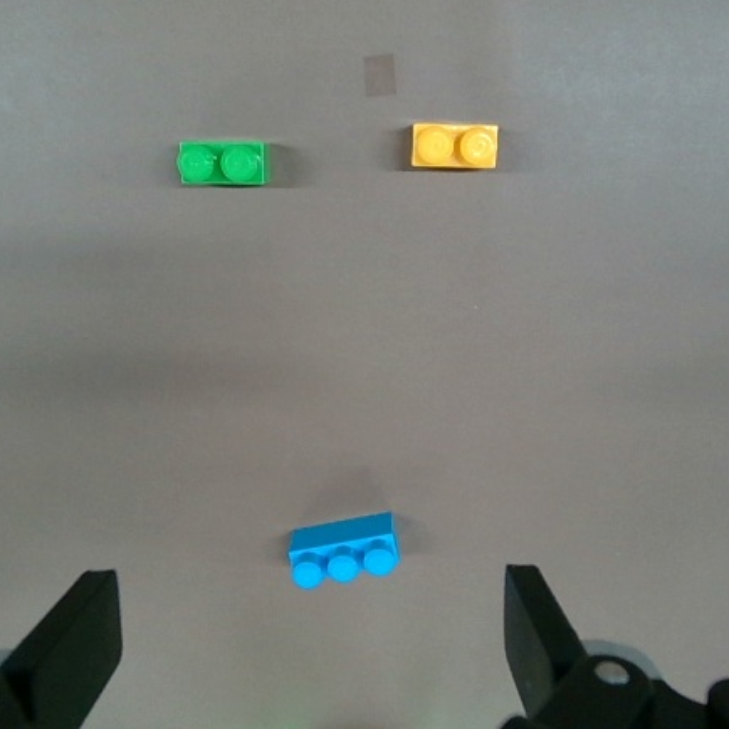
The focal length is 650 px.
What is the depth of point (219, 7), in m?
0.490
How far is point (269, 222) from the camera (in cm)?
53.5
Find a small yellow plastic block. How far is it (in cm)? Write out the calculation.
Pixel: (442, 145)
Opposite edges: (414, 144), (496, 147)
Apparent size = √((496 − 414)² + (147 − 144)²) = 82 px
Actual size ≈ 6.0 cm
Distance = focal length × actual size ÷ apparent size = 650 × 6.0 ÷ 82 = 47.6 cm
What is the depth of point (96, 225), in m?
0.537
